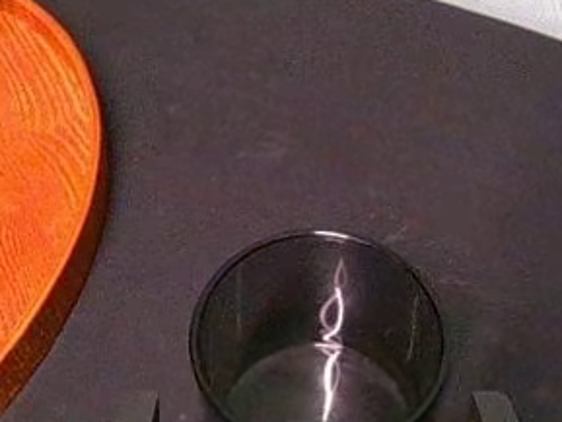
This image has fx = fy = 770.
viewer distance to the surface at (109, 92)	345 millimetres
sensor-to-surface at (380, 125) distance	327 millimetres
sensor-to-surface at (98, 100) distance	343 millimetres
the surface at (543, 34) z distance from camera	364 millimetres
camera range to the surface at (232, 18)	379 millimetres
